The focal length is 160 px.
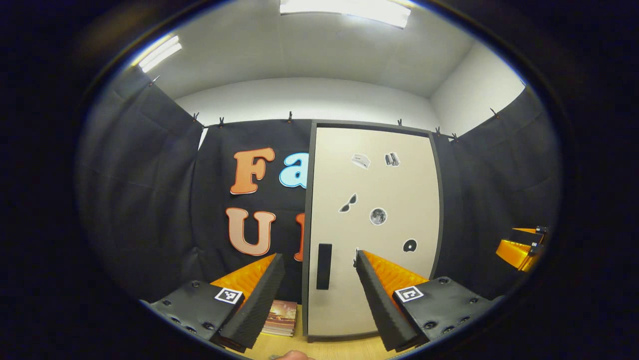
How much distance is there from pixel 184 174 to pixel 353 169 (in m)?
1.032

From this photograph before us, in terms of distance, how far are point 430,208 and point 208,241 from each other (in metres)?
1.130

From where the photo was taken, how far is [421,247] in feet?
0.953

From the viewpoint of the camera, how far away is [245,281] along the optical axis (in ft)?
0.260

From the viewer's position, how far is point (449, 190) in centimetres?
87.8

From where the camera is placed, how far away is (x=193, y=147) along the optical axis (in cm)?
86.4

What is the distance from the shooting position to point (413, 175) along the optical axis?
36.7cm

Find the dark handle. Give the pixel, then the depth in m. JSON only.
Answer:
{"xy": [324, 266], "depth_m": 0.296}

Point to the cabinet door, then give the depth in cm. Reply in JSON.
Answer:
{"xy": [372, 225], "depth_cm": 33.5}

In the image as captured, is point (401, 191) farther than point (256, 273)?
Yes

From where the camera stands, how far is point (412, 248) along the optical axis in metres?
0.297

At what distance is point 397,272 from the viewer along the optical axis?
8.8cm

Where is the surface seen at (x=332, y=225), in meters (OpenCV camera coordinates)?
(0.031, 0.109, 0.346)

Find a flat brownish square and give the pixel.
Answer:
(280, 317)

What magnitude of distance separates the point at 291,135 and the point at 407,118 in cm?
150.8

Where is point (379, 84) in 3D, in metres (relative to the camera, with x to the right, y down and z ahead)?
(0.826, -1.513, 1.684)

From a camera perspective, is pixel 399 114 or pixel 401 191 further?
pixel 399 114

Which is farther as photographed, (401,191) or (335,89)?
(335,89)

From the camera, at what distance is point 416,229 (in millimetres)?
310

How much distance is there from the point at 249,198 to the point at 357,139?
719mm
